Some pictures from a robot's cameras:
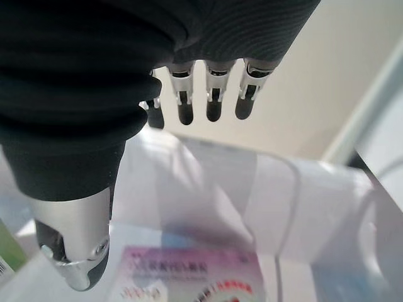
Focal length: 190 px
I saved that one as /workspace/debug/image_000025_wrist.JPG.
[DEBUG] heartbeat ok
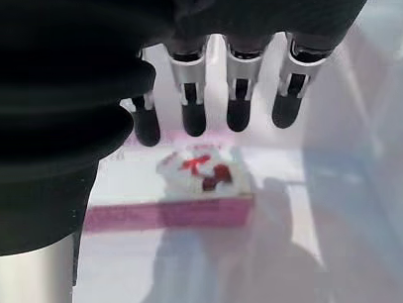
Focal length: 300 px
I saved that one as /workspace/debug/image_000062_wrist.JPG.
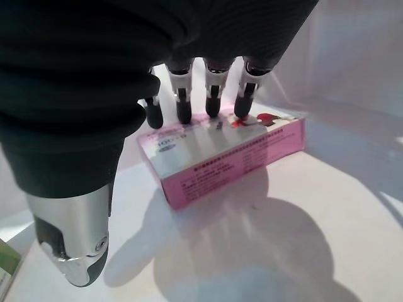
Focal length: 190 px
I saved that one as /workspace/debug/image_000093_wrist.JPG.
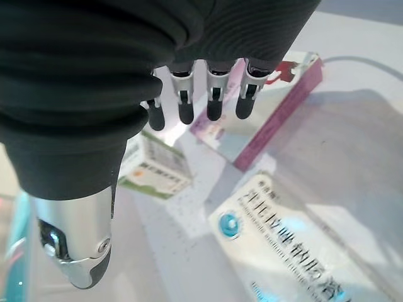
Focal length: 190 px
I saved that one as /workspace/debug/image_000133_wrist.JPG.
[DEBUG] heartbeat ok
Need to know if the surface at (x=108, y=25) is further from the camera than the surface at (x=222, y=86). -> No
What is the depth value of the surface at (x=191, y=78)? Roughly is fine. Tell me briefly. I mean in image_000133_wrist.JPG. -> 11cm, roughly.
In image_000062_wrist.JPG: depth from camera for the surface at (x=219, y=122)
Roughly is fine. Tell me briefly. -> The surface at (x=219, y=122) sits about 25cm away.
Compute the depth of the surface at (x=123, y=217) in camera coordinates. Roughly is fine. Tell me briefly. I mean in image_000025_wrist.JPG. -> Its depth is about 21cm.
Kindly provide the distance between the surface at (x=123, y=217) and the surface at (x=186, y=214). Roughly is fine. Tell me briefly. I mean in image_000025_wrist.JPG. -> approx 7cm
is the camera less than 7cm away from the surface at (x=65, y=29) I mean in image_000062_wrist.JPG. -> Yes
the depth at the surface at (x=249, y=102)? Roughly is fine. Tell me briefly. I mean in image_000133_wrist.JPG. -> The camera is 12cm from the surface at (x=249, y=102).
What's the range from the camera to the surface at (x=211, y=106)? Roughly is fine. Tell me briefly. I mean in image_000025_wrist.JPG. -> Looks like 13cm.
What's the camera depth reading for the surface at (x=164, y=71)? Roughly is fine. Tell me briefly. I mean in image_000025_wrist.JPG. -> Close to 39cm.
